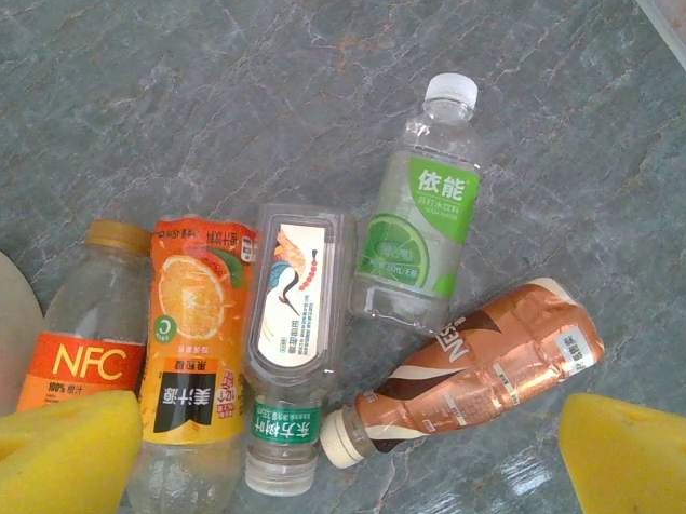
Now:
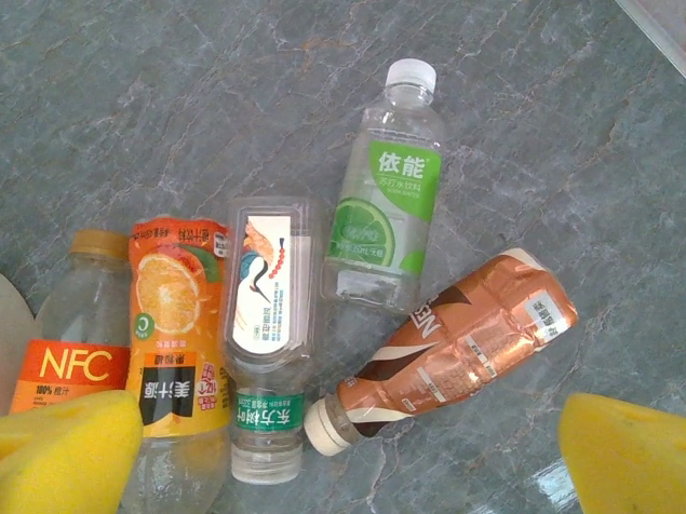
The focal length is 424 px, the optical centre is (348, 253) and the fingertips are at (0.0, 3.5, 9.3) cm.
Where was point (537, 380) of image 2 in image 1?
[549, 405]
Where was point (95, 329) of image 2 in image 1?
[109, 325]
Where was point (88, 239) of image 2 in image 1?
[104, 230]
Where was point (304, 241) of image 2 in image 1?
[336, 254]
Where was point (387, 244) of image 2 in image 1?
[421, 265]
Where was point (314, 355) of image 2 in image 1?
[337, 369]
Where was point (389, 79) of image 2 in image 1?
[430, 92]
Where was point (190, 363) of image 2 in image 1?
[211, 370]
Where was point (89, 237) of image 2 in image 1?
[106, 228]
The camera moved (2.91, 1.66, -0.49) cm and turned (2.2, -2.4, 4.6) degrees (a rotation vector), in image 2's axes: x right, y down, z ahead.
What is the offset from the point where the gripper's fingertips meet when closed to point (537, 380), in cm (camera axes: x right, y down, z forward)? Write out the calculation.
Match in image 1: (549, 405)
Lens distortion: small
Without the rotation = (549, 405) rotated by (-2.2, 2.4, -4.6) degrees = (587, 409)
Parallax in x = 587 - 537 = 50 px
Pixels from centre = 587 - 348 = 239 px
Depth = (focal length · move right - pixels from centre · move ahead) / parallax = (424 · 2.91 - 239 · (-0.49)) / 50 = (1233.84 - (-117.11)) / 50 = 1350.95 / 50 = 27.0 cm
Right of the camera = (x - centre x) · depth / focal length = (537 - 348) · 27.0 / 424 = 12.0 cm
Down from the camera = (y - centre y) · depth / focal length = (380 - 253) · 27.0 / 424 = 8.1 cm
Offset = (right, down, depth) - fingertips = (12.0, 8.1, 27.0) - (0.0, 3.5, 9.3) = (12.0, 4.6, 17.7) cm
Between the fingers? no
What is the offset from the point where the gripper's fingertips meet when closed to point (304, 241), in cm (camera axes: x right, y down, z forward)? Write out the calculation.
Match in image 1: (336, 254)
Lens distortion: small
Without the rotation = (336, 254) rotated by (-2.2, 2.4, -4.6) degrees = (355, 271)
Parallax in x = 355 - 304 = 51 px
Pixels from centre = 355 - 348 = 7 px
Depth = (focal length · move right - pixels from centre · move ahead) / parallax = (424 · 2.91 - 7 · (-0.49)) / 51 = (1233.84 - (-3.43)) / 51 = 1237.27 / 51 = 24.3 cm
Right of the camera = (x - centre x) · depth / focal length = (304 - 348) · 24.3 / 424 = -2.5 cm
Down from the camera = (y - centre y) · depth / focal length = (241 - 253) · 24.3 / 424 = -0.7 cm
Offset = (right, down, depth) - fingertips = (-2.5, -0.7, 24.3) - (0.0, 3.5, 9.3) = (-2.5, -4.2, 15.0) cm
Between the fingers? no
